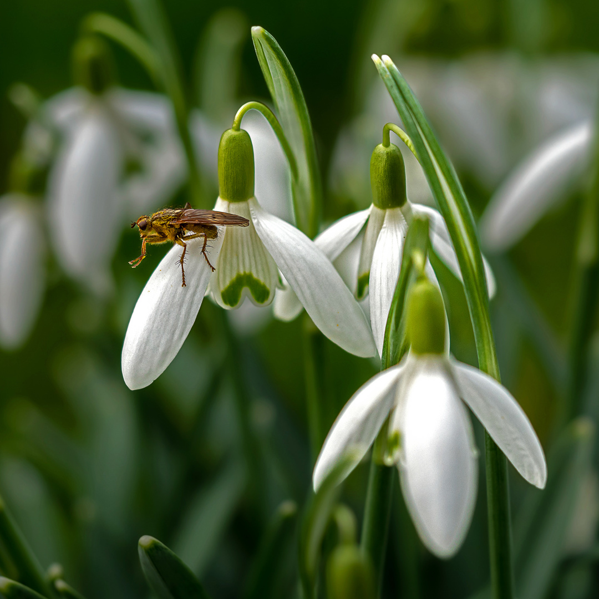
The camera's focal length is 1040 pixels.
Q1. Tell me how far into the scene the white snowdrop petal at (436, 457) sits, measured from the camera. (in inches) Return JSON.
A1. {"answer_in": 3.2}

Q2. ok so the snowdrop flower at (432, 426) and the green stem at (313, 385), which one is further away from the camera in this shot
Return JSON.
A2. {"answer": "green stem"}

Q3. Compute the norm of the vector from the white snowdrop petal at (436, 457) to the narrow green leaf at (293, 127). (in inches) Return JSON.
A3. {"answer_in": 1.5}

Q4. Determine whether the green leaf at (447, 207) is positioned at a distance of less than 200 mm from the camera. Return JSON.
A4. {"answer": true}

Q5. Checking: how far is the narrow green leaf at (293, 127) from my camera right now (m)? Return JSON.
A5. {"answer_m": 0.102}

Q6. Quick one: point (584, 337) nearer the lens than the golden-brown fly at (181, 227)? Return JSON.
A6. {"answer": false}

